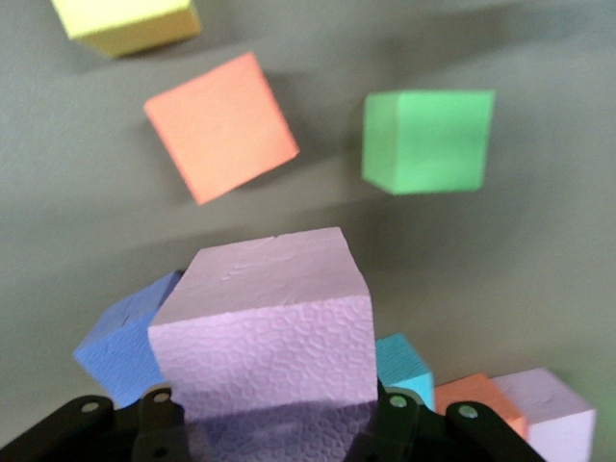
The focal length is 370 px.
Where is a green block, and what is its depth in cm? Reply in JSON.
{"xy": [426, 139], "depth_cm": 22.0}
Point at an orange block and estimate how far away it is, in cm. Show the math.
Location: (221, 125)
Opposite edges: (170, 154), (277, 104)
Size in pixels = sqrt((277 - 170)^2 + (154 - 104)^2) = 118 px
Physical size ≈ 6.3 cm
Distance from the camera = focal length * physical size / size in pixels = 370 * 6.3 / 118 = 19.8 cm
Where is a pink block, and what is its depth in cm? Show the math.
Location: (264, 324)
Opposite edges: (151, 345), (371, 311)
Size in pixels = sqrt((371 - 151)^2 + (345 - 311)^2) = 223 px
Physical size ≈ 5.7 cm
Distance from the camera = focal length * physical size / size in pixels = 370 * 5.7 / 223 = 9.5 cm
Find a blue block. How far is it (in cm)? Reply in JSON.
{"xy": [116, 355], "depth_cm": 22.1}
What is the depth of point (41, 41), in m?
0.223
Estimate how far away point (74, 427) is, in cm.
9.7
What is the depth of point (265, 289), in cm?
10.5
